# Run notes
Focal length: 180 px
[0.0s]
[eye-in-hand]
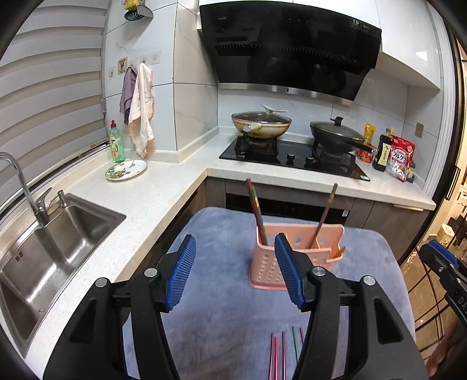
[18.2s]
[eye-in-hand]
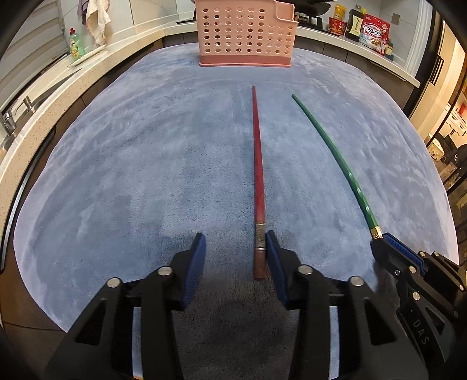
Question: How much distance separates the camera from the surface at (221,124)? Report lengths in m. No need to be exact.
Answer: Estimated at 0.18 meters.

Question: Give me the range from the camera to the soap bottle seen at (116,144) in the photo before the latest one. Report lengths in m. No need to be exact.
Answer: The soap bottle seen at (116,144) in the photo before the latest one sits about 0.75 meters away.

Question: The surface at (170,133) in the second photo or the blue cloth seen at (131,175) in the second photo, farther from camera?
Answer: The surface at (170,133) in the second photo is more distant.

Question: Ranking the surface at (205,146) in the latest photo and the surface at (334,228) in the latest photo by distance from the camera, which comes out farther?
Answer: The surface at (205,146) in the latest photo is further away.

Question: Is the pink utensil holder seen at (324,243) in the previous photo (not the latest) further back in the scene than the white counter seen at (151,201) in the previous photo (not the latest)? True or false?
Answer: false

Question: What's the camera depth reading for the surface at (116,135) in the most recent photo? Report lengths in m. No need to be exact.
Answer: Depth: 0.18 meters.

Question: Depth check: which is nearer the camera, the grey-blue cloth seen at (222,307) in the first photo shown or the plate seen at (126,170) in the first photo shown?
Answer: It looks like the grey-blue cloth is nearer.

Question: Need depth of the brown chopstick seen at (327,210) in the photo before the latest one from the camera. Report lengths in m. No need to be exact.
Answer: It's 0.32 meters away.

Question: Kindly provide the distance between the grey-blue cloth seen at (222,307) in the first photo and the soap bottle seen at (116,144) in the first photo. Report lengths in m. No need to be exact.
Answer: roughly 0.87 meters

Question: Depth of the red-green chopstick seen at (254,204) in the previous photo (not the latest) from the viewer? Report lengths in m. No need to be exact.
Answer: It's roughly 0.32 meters from the lens.

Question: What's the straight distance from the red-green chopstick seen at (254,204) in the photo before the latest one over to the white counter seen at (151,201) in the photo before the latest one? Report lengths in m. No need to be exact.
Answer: About 0.36 meters, straight-line.

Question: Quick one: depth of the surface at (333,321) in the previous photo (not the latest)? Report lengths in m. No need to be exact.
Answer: Close to 0.04 meters.

